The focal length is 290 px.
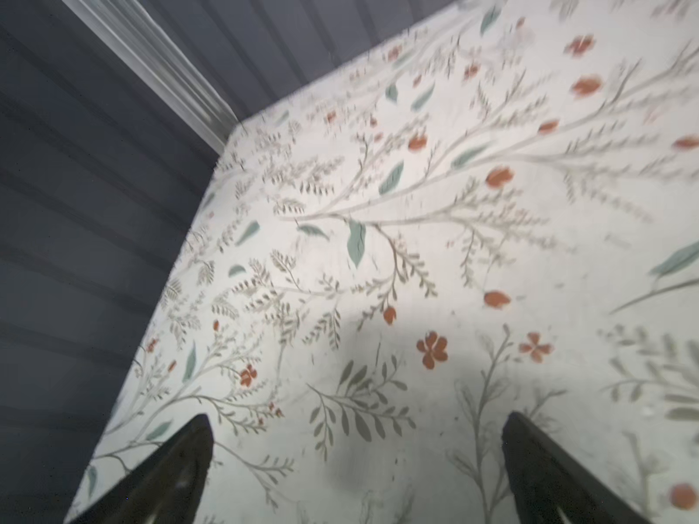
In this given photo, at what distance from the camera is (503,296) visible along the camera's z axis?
0.475ft

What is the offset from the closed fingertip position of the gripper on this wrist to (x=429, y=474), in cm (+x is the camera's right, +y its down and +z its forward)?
(3.3, 3.5, 3.2)

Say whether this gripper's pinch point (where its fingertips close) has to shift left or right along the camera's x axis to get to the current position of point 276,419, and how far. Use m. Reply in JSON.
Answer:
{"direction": "left", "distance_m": 0.045}

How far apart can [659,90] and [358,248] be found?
18.5cm

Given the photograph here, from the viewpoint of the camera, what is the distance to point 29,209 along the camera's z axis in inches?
11.15

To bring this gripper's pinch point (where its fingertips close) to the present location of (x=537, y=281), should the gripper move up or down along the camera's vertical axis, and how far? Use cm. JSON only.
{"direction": "up", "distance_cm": 4.2}

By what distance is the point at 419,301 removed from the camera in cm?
16.6

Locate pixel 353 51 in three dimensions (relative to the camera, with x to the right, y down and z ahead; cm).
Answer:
(0.6, -26.0, 39.0)

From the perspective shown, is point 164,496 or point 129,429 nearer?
point 164,496

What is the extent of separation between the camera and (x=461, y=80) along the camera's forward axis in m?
0.24

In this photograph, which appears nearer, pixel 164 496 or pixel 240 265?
pixel 164 496

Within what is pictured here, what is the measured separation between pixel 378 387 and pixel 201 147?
457 mm

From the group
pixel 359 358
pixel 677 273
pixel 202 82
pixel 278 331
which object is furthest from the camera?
pixel 202 82

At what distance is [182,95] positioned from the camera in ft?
1.42

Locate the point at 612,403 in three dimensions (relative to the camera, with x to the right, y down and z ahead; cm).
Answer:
(9.8, 5.0, 10.8)

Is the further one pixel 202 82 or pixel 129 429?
pixel 202 82

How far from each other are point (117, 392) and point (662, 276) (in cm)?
43.8

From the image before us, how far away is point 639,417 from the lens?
0.10m

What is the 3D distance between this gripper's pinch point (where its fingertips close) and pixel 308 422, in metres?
0.08

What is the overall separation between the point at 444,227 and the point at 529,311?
0.217 ft

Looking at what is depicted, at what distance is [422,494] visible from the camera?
12.4 cm

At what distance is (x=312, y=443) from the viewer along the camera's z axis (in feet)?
0.52

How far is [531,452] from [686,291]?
0.10 meters

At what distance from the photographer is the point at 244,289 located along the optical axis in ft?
0.82

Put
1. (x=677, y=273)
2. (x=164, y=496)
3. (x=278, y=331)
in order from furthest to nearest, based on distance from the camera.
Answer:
(x=278, y=331) > (x=677, y=273) > (x=164, y=496)

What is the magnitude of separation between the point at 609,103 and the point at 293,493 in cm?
26.3

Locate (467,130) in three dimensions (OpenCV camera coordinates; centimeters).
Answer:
(8.4, -8.7, 20.8)
